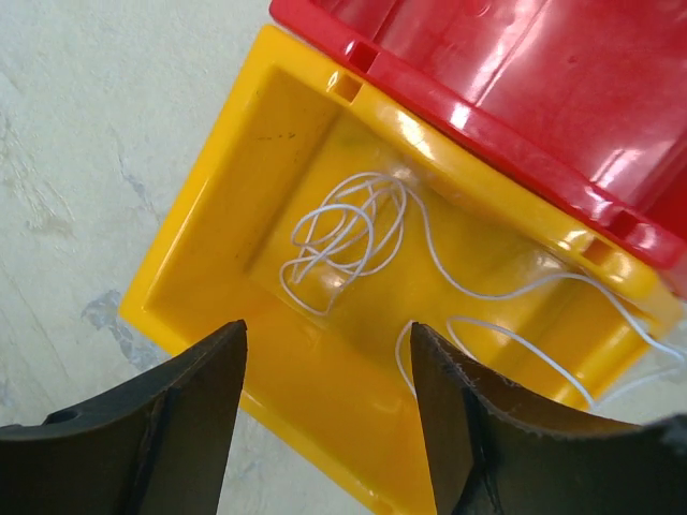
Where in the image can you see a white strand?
(371, 229)

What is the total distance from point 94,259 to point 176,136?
0.307 feet

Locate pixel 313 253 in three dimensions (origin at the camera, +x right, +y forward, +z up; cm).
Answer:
(-1.9, 21.8, 0.4)

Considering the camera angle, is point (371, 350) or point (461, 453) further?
point (371, 350)

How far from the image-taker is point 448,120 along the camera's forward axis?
12.1 cm

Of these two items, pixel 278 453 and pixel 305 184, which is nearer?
pixel 305 184

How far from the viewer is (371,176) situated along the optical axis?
0.670 feet

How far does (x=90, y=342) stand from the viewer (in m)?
0.264

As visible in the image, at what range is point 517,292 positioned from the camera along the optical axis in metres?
0.198

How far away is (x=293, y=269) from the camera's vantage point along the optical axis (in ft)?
0.725

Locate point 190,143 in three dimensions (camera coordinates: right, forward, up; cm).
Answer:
(-8.7, 22.6, 6.4)

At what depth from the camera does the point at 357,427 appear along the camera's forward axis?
167 mm

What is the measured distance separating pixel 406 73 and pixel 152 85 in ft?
0.548

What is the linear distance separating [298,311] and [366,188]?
0.074 m

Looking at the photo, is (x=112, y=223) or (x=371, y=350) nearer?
(x=371, y=350)

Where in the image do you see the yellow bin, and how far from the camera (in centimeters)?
(215,236), 17.0 centimeters

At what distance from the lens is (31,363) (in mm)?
278

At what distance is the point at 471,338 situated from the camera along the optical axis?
20.6 cm

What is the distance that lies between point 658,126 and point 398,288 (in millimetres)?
132
